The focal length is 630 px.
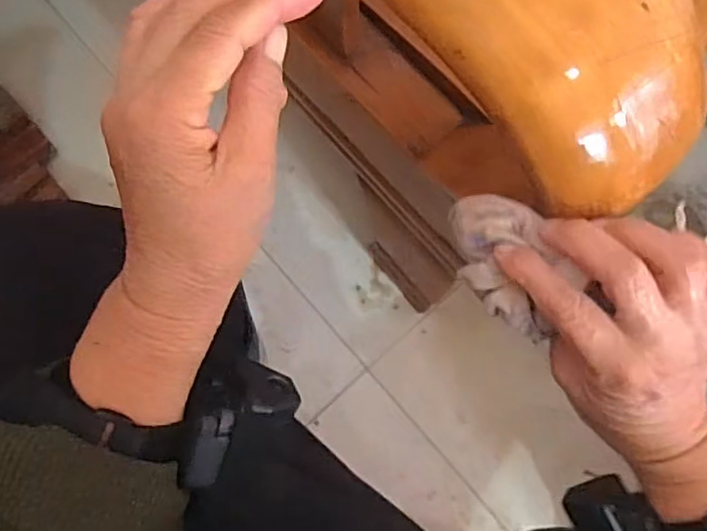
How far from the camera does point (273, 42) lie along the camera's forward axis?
238mm

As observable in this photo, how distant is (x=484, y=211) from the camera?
348 millimetres

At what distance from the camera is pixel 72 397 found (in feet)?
0.81

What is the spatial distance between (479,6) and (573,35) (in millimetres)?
44

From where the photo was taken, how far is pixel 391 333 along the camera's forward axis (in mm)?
861

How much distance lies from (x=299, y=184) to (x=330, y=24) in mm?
381

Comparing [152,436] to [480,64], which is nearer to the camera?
[152,436]

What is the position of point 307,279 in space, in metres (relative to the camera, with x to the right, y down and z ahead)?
(-0.065, 0.017, 0.858)

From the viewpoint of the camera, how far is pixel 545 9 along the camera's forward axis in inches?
11.18

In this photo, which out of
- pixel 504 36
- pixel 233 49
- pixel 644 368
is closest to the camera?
pixel 233 49

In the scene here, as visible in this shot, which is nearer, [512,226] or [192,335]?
[192,335]

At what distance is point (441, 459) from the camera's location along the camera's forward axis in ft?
2.75

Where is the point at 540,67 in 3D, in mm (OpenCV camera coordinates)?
(84, -90, 288)

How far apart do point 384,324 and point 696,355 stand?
550mm

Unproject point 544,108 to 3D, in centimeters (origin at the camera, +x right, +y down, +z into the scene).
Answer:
(8.8, -7.4, 29.7)

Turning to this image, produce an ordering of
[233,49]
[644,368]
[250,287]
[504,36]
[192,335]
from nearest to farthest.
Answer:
[233,49] → [192,335] → [504,36] → [644,368] → [250,287]

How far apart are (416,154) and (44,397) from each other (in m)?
0.38

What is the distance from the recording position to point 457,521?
832mm

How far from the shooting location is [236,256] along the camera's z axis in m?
0.24

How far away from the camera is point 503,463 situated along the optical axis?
858mm

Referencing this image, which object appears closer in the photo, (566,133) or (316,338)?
(566,133)

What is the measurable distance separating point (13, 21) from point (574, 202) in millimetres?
981

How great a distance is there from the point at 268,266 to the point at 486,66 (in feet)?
1.93
